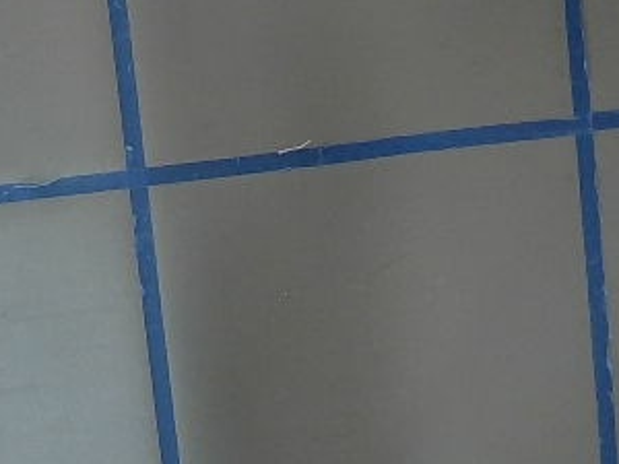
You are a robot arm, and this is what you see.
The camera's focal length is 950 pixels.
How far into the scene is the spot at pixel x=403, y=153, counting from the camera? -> The depth is 522 millimeters.
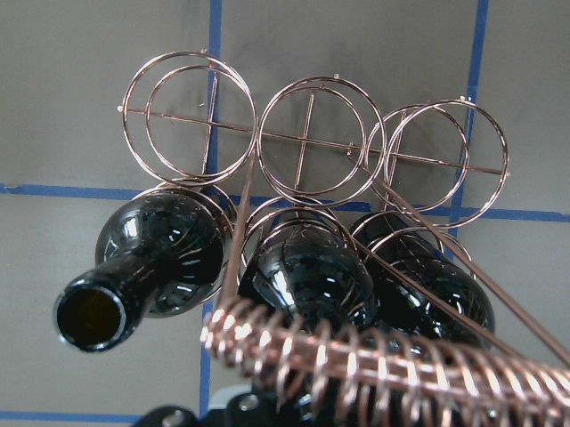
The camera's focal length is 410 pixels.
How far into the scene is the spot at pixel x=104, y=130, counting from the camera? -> The depth is 374 millimeters.
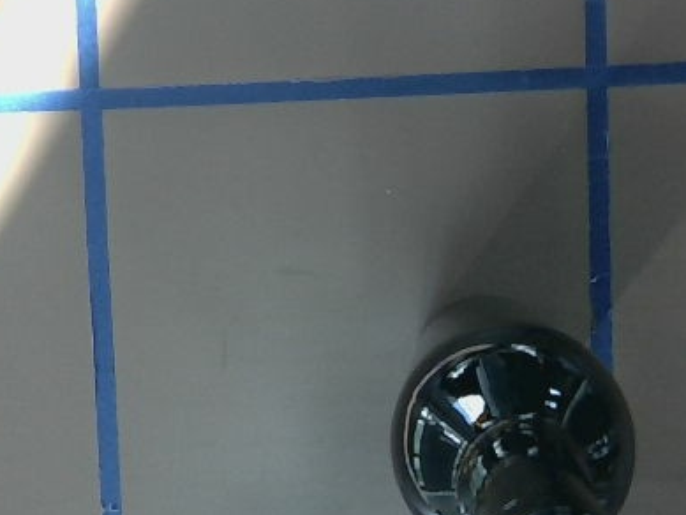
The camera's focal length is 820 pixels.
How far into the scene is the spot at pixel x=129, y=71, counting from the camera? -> The depth is 400 millimeters.
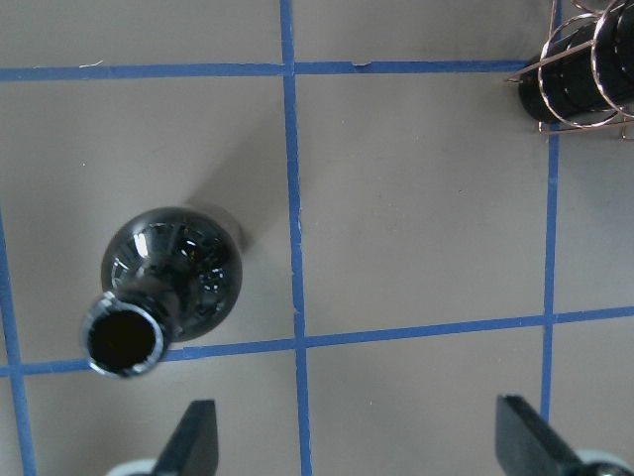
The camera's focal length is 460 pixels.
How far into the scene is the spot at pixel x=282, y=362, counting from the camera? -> The depth is 415 millimeters.
